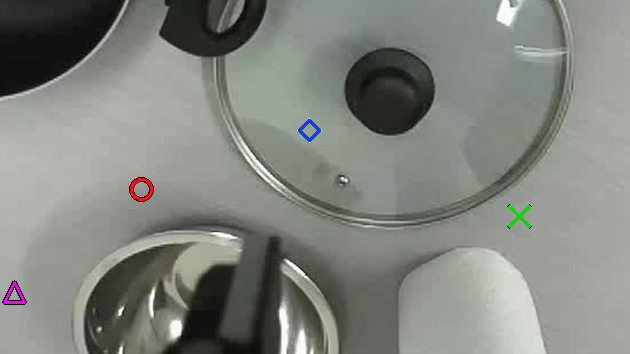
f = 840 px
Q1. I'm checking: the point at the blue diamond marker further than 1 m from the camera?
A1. nope

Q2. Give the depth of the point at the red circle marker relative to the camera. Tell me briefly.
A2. 0.662 m or so.

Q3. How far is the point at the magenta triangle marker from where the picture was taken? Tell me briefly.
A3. 0.729 m.

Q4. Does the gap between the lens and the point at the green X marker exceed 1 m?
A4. nope

